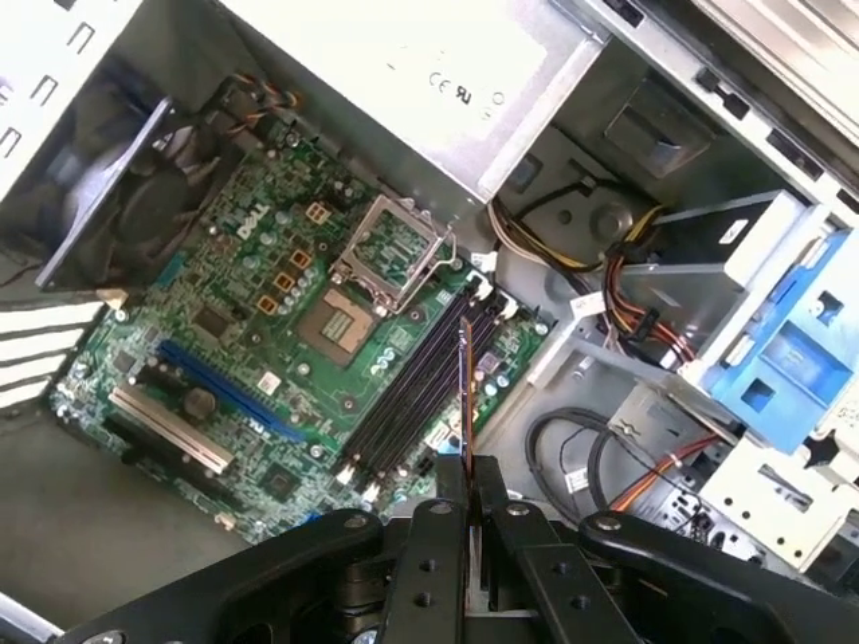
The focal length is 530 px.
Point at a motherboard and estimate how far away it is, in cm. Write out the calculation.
Position in the image: (275, 381)
Edge pixels: (191, 501), (418, 212)
Size in pixels = sqrt((418 - 191)**2 + (501 - 212)**2) = 367 px
Physical size ~ 24.8 cm
Distance = focal length * physical size / size in pixels = 530 * 24.8 / 367 = 35.8 cm
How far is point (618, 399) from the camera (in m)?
0.377
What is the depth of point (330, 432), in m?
0.360
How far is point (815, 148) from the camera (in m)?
0.201
